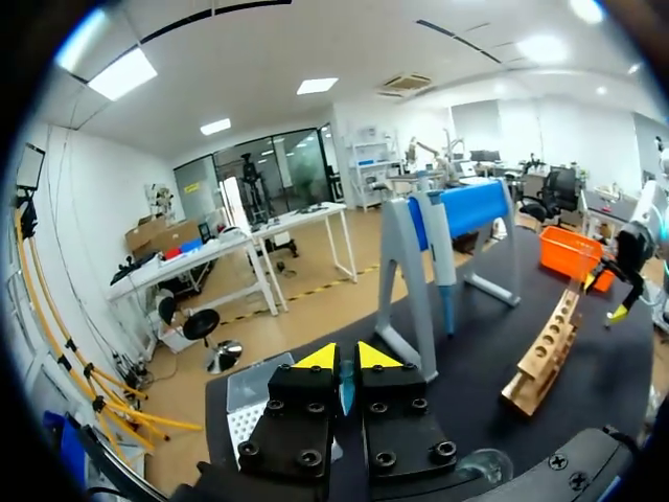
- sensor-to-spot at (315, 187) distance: 568 centimeters
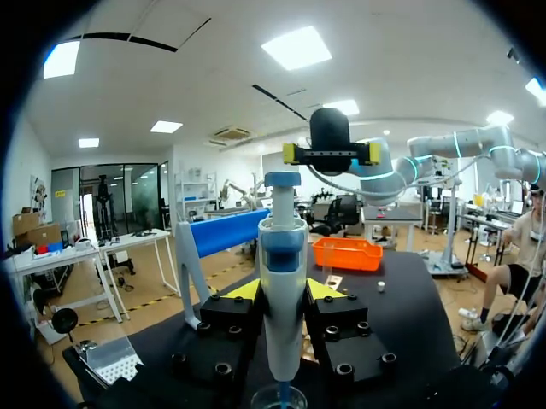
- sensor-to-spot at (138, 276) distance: 202 centimeters
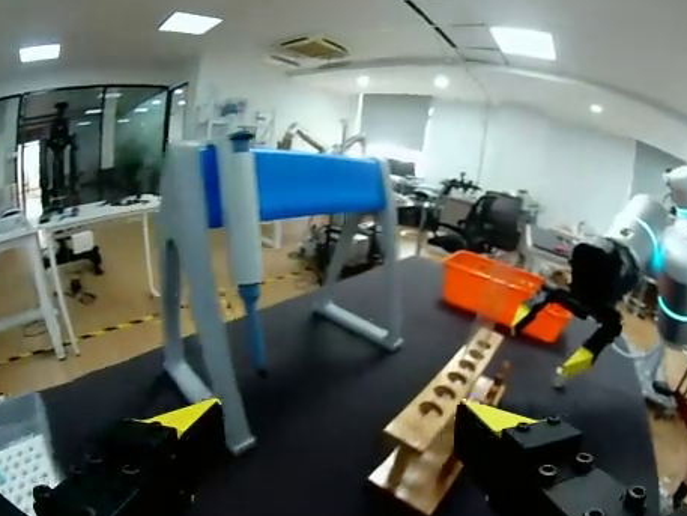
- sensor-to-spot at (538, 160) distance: 427 centimeters
